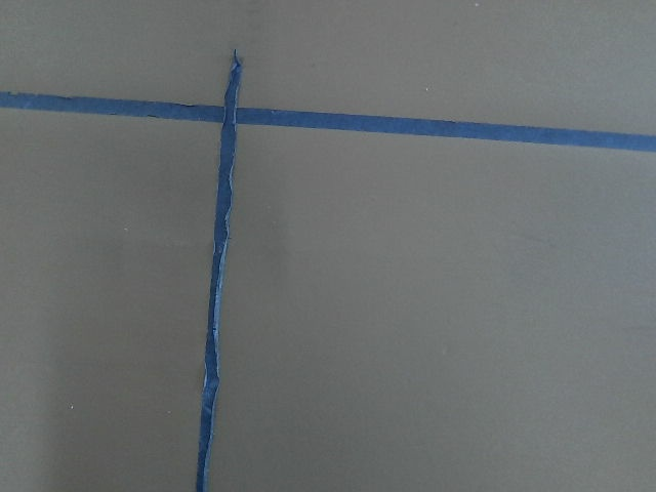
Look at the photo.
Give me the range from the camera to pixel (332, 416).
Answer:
The depth is 291 mm.
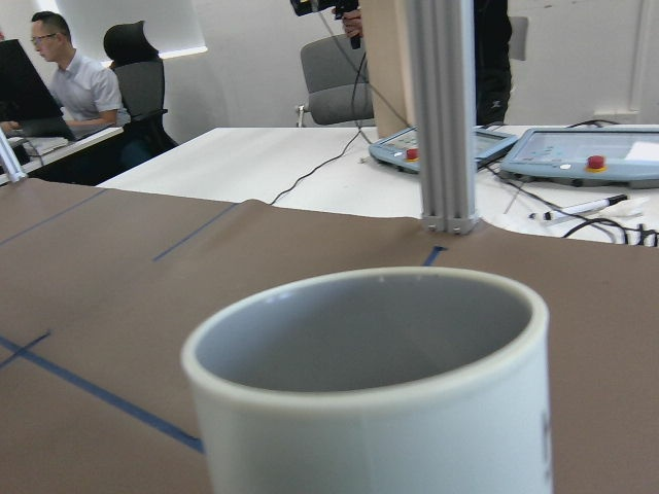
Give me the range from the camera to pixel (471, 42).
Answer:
The depth is 493 mm.
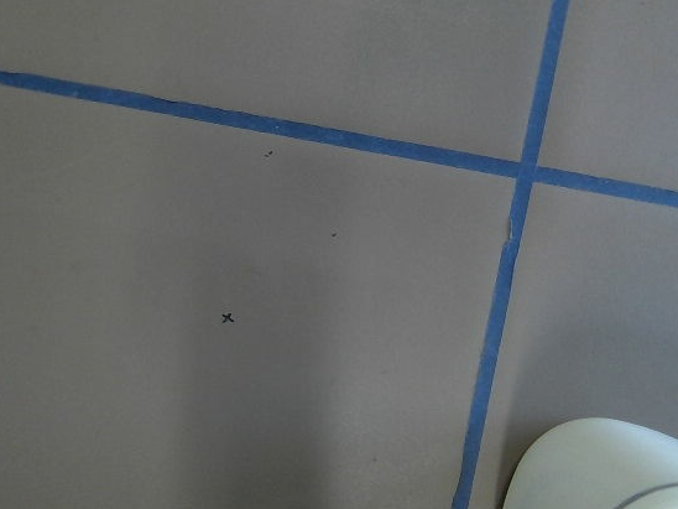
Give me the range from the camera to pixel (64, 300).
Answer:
The depth is 371 mm.
